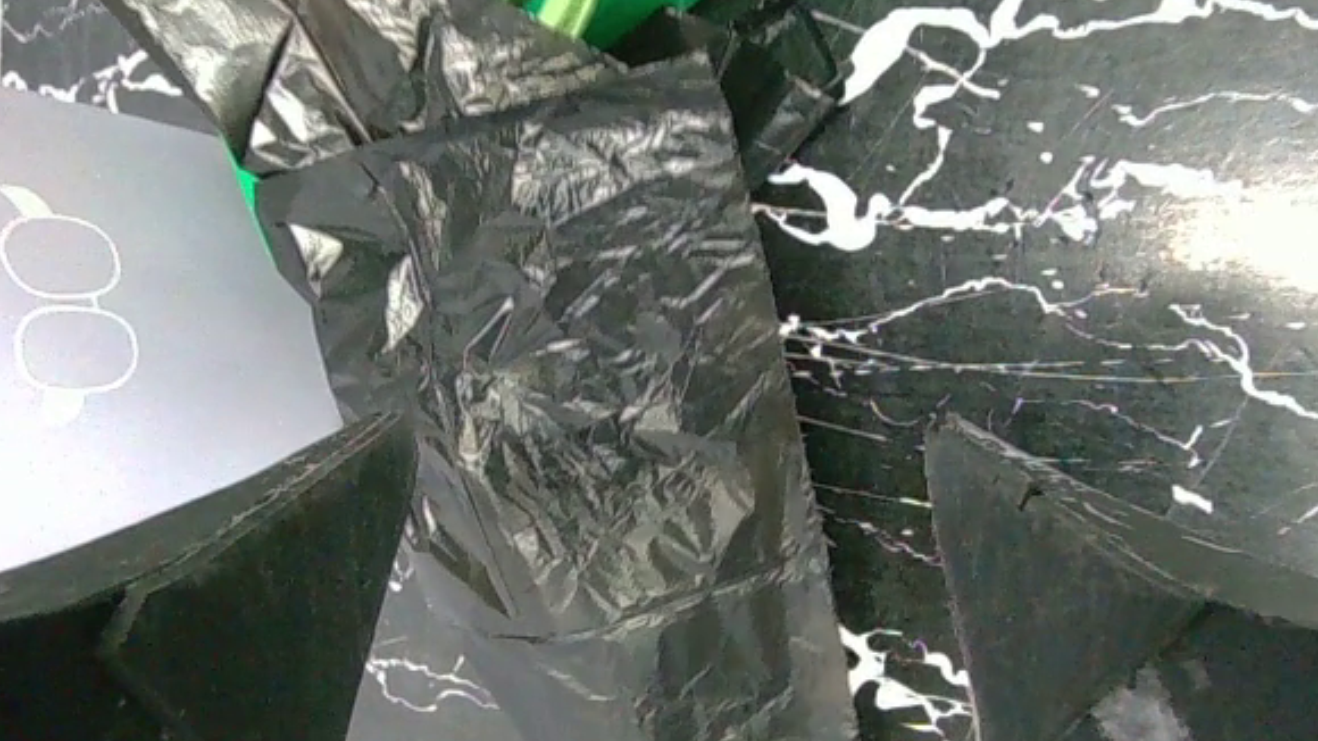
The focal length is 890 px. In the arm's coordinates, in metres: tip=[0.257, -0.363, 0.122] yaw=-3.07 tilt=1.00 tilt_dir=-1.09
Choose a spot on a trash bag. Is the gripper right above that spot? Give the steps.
Trash bag: at (507, 217)
Going straight down, the gripper lands at: (878, 394)
Gap right in the image: about -0.052 m
Gap up in the image: about 0.041 m
Image right, in the arm's axes = (cos(yaw), sin(yaw)) = (cos(-3.07), sin(-3.07)) = (-0.997, -0.072)
Image up, in the arm's axes = (-sin(yaw), cos(yaw)) = (0.072, -0.997)
Move = gap right * image right + gap up * image up = -0.052 * (-0.997, -0.072) + 0.041 * (0.072, -0.997) = (0.055, -0.037) m
New position = tip + move = (0.257, -0.363) + (0.055, -0.037) = (0.312, -0.400) m
Distance to move = sqrt(0.055^2 + (-0.037)^2) = 0.066 m
Lined up (within 0.02 m)? 0.066 >= 0.02, so no
